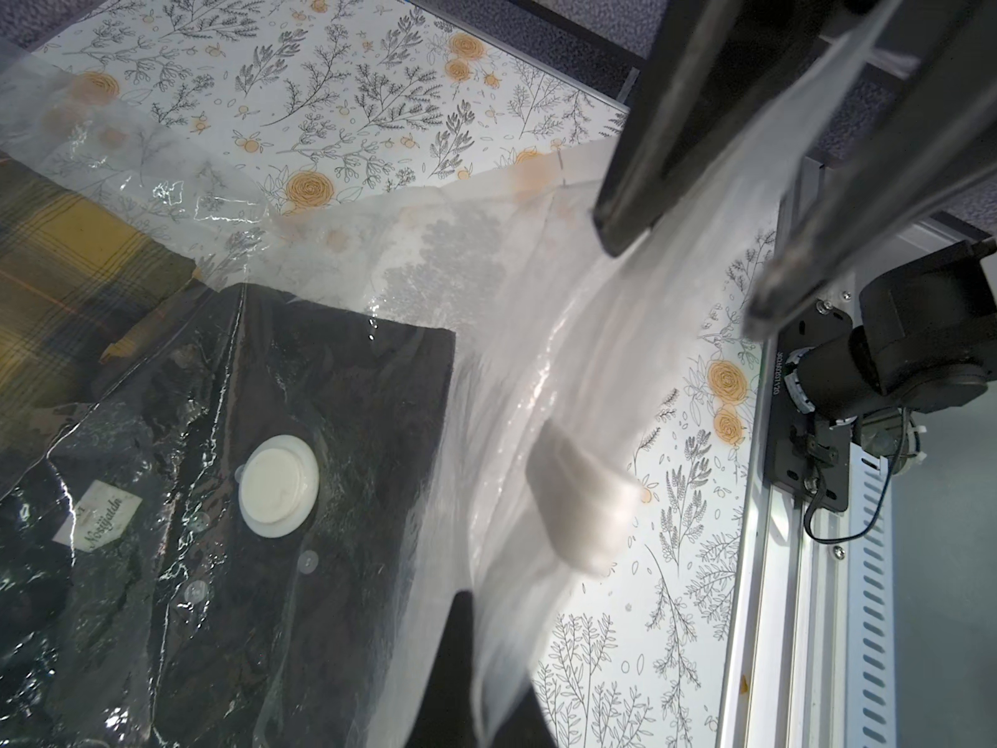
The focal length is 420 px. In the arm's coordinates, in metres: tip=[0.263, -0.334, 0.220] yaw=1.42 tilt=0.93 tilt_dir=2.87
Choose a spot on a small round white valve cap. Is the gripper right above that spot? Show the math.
Small round white valve cap: pixel (280, 479)
Spot straight below the gripper: (421, 594)
Gap right in the image ~ -0.085 m
Gap up in the image ~ 0.055 m
Image right, in the arm's axes = (cos(yaw), sin(yaw)) = (cos(1.42), sin(1.42)) = (0.150, 0.989)
Image up, in the arm's axes = (-sin(yaw), cos(yaw)) = (-0.989, 0.150)
Move = gap right * image right + gap up * image up = -0.085 * (0.150, 0.989) + 0.055 * (-0.989, 0.150) = (-0.067, -0.076) m
New position = tip + move = (0.263, -0.334) + (-0.067, -0.076) = (0.196, -0.410) m
Length of the move = sqrt((-0.067)**2 + (-0.076)**2) = 0.101 m
Lined up (within 0.02 m)? 0.101 >= 0.02, so no
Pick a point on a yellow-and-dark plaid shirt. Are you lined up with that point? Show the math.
Yellow-and-dark plaid shirt: pixel (14, 278)
Spot straight below the gripper: (421, 594)
Gap right in the image ~ -0.245 m
Gap up in the image ~ 0.153 m
Image right, in the arm's axes = (cos(yaw), sin(yaw)) = (cos(1.42), sin(1.42)) = (0.150, 0.989)
Image up, in the arm's axes = (-sin(yaw), cos(yaw)) = (-0.989, 0.150)
Move = gap right * image right + gap up * image up = -0.245 * (0.150, 0.989) + 0.153 * (-0.989, 0.150) = (-0.188, -0.219) m
New position = tip + move = (0.263, -0.334) + (-0.188, -0.219) = (0.075, -0.553) m
Length of the move = sqrt((-0.188)**2 + (-0.219)**2) = 0.289 m
Lined up (within 0.02 m)? 0.289 >= 0.02, so no
